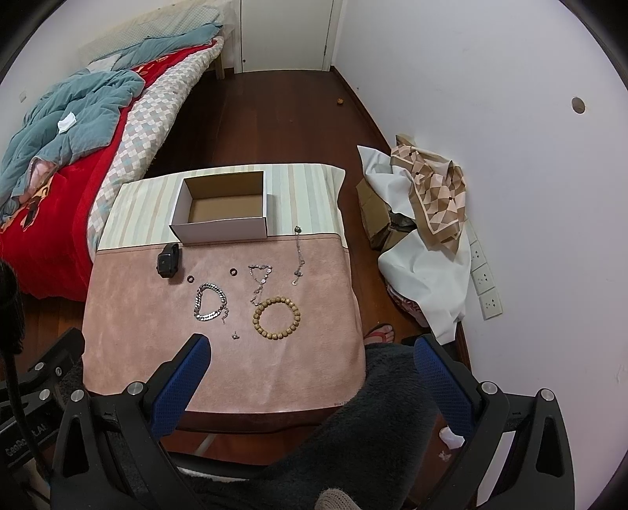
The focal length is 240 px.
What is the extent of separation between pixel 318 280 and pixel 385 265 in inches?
19.29

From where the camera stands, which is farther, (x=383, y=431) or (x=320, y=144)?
(x=320, y=144)

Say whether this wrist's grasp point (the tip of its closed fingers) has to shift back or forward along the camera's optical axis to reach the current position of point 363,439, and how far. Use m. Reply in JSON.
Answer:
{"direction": "forward", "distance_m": 0.129}

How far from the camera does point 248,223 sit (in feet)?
1.336

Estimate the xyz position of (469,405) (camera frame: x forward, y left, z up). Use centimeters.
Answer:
(5.8, -5.2, -4.6)

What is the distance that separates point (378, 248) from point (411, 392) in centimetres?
74.7

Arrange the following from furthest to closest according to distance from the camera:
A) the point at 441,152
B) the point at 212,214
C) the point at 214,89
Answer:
1. the point at 214,89
2. the point at 441,152
3. the point at 212,214

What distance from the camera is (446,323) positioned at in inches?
27.92

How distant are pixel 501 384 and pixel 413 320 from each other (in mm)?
451

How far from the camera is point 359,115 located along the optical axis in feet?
4.852

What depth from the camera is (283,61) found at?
1695mm

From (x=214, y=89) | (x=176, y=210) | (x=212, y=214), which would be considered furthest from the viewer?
(x=214, y=89)

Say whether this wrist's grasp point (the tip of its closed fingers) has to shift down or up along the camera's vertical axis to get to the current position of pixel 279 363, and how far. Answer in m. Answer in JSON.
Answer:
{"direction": "down", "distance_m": 0.123}

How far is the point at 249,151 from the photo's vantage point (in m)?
1.194

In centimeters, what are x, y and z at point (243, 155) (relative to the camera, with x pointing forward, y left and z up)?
(117.3, 37.5, 59.8)

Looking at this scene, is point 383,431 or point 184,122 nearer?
point 383,431

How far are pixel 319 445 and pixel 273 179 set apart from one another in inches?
21.06

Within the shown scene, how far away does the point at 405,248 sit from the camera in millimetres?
827

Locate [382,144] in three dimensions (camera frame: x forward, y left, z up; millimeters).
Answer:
(1282, -422, 728)

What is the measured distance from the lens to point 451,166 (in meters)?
0.744

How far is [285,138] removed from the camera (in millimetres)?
1266

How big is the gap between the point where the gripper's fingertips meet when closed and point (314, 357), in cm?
27.9

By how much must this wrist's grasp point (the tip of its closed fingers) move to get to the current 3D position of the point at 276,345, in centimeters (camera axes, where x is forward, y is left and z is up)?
(25.5, 6.1, -9.5)

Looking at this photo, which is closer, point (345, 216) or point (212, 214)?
point (212, 214)

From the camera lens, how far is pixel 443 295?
0.726 m

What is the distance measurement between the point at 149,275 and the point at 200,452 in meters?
0.673

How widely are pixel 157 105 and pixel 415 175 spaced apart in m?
1.086
